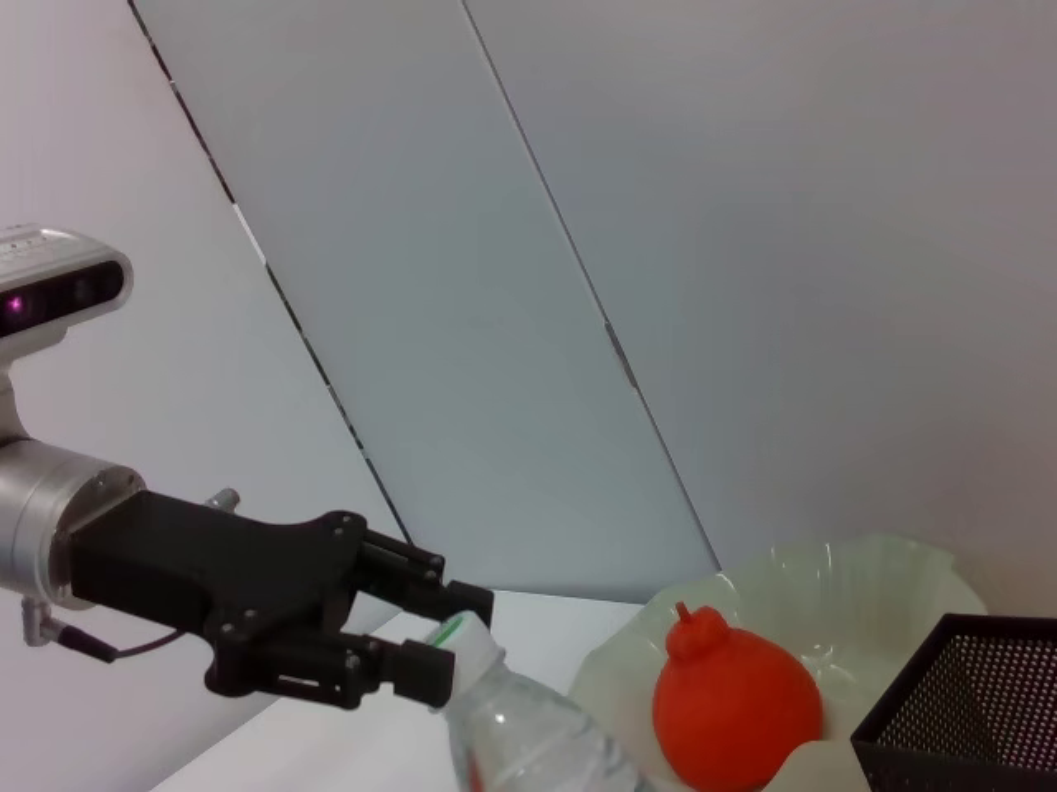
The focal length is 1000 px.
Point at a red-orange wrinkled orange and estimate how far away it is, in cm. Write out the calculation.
Pixel: (737, 702)
Edges: (654, 687), (823, 727)
Size in pixels = √((823 - 654)² + (727 - 687)²) = 174 px
Real size ≈ 8.2 cm
Distance from the camera = focal length · real size / size in pixels = 1000 · 8.2 / 174 = 47.1 cm
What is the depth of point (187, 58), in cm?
90.0
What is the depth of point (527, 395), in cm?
74.8
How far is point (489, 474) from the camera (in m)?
0.838
